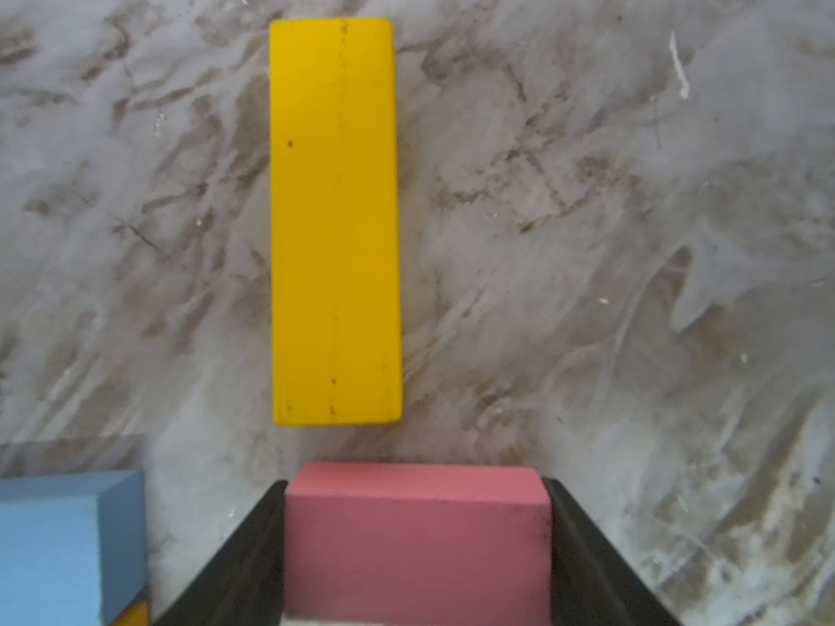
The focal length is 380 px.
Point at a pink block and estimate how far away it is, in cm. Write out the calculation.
Position in the image: (411, 544)
Endpoints: (284, 542), (550, 548)
Apparent size = sqrt((550 - 284)^2 + (548 - 542)^2) = 266 px
Physical size ≈ 5.8 cm
Distance from the camera = focal length * physical size / apparent size = 380 * 5.8 / 266 = 8.3 cm
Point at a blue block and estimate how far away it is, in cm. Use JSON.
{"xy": [22, 551], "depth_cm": 8.6}
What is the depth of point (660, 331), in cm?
10.3
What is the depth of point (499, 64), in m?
0.106
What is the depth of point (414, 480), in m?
0.089
